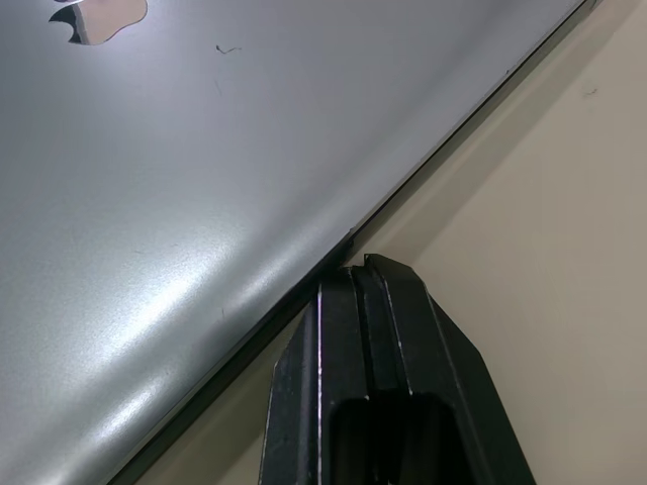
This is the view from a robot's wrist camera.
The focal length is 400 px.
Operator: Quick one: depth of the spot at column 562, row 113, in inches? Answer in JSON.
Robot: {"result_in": 5}
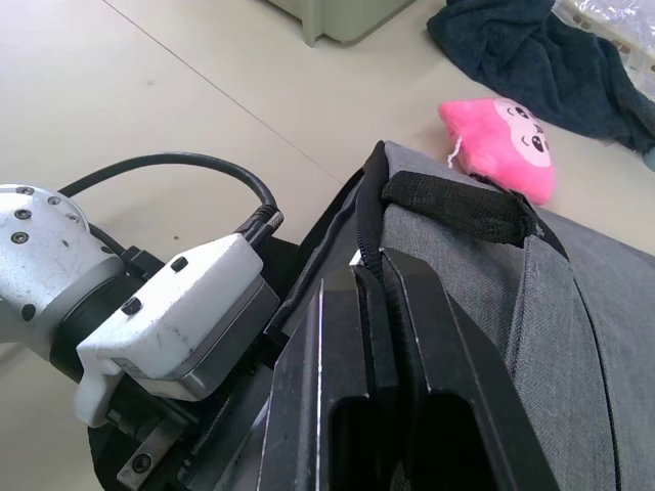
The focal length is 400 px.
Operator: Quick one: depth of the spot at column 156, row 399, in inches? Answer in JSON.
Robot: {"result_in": 5}
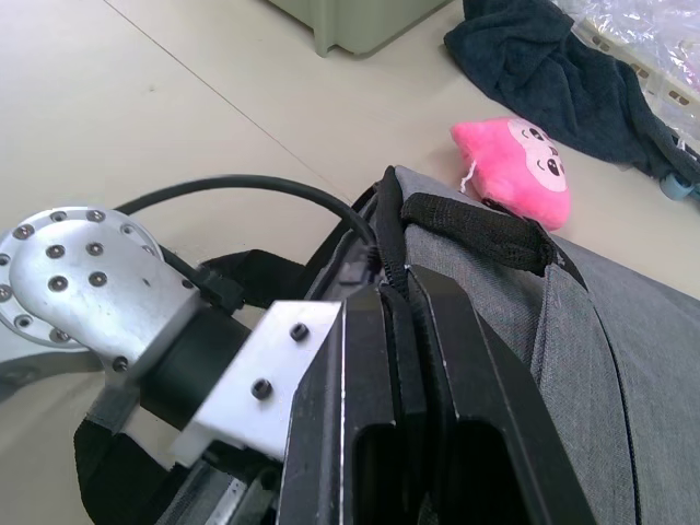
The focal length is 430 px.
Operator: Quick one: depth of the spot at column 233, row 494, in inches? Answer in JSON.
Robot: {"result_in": 5}
